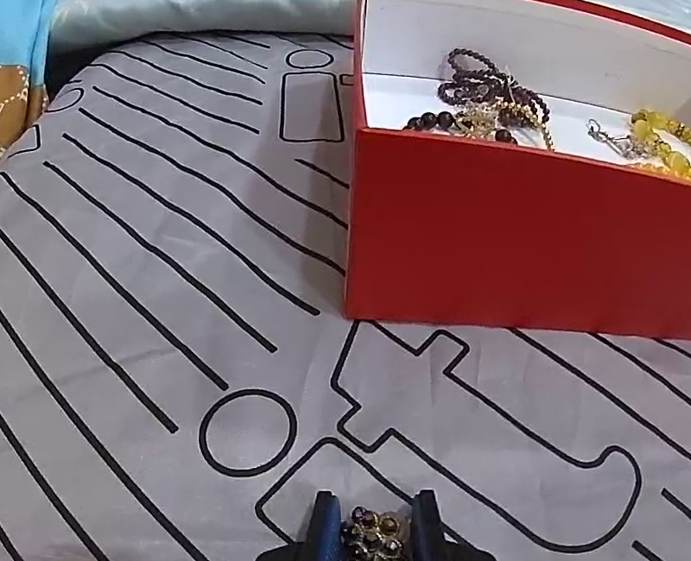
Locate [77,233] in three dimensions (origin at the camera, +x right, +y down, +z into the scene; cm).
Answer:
(-10.1, -2.1, 18.3)

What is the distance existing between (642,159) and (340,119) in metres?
0.156

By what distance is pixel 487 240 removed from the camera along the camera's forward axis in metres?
0.135

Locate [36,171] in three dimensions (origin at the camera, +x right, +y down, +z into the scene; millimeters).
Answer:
(-142, -56, 214)

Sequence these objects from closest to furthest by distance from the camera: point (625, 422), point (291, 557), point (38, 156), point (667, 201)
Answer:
point (291, 557) → point (667, 201) → point (625, 422) → point (38, 156)

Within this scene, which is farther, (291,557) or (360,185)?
(360,185)

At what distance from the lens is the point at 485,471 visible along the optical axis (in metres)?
0.129

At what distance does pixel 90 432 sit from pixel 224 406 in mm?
39

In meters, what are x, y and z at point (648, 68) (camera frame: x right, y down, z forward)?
(0.173, -0.133, 0.261)

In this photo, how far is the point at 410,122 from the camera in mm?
235

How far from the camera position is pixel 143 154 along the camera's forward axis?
220mm

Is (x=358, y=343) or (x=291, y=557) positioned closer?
(x=291, y=557)

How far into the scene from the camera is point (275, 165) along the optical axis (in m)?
0.215

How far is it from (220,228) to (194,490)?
9.7cm

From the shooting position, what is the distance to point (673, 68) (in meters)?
0.258

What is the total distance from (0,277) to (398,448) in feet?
0.504

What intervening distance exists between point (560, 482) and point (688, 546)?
46mm

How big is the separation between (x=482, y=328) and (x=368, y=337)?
0.118 feet

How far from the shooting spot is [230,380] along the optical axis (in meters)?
0.145

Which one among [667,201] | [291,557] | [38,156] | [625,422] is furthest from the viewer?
[38,156]

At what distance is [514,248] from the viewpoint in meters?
0.137

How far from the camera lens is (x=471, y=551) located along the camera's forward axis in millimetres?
87

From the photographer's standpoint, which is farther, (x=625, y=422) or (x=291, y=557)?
(x=625, y=422)
